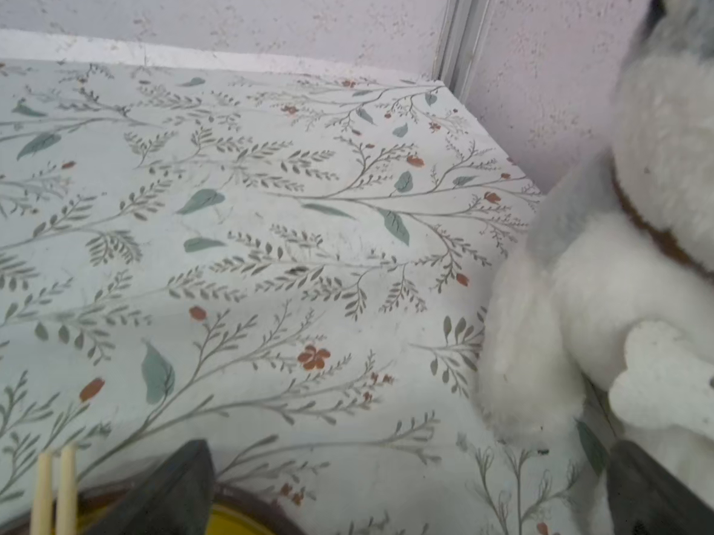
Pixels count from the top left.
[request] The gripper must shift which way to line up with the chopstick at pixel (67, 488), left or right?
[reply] left
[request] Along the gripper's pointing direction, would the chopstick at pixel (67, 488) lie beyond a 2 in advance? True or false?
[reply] false
